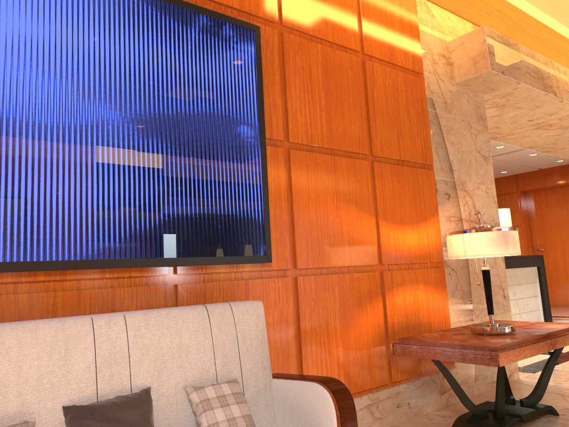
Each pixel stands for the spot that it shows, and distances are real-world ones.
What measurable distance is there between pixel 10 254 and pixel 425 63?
11.9 ft

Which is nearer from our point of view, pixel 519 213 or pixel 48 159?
pixel 48 159

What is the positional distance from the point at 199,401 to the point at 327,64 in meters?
2.37

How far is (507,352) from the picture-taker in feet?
8.89

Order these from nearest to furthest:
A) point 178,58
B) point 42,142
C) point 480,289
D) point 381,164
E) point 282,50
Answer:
point 42,142 < point 178,58 < point 282,50 < point 381,164 < point 480,289

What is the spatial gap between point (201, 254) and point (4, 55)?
1269 millimetres

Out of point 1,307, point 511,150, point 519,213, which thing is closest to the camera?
point 1,307

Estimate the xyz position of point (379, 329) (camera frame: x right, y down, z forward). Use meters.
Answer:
(0.65, 0.93, 3.38)

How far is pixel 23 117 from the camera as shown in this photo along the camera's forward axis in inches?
83.3

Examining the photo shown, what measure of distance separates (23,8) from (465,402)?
10.9 ft

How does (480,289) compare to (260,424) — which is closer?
(260,424)

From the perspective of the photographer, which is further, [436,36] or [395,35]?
[436,36]

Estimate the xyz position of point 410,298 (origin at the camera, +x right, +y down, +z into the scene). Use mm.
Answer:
(934, 772, 3638)

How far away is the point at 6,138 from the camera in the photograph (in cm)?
206

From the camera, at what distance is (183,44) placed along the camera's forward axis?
2.69 m

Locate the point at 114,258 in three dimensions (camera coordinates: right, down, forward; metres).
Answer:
(-0.78, 0.30, 2.26)

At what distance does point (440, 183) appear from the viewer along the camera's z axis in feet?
13.8

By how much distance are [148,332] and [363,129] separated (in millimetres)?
2180

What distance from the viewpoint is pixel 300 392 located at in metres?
2.22

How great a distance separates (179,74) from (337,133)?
123 centimetres

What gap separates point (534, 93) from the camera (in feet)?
16.5

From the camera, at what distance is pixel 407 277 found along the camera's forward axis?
3.65 meters

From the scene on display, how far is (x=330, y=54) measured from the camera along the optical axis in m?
3.51
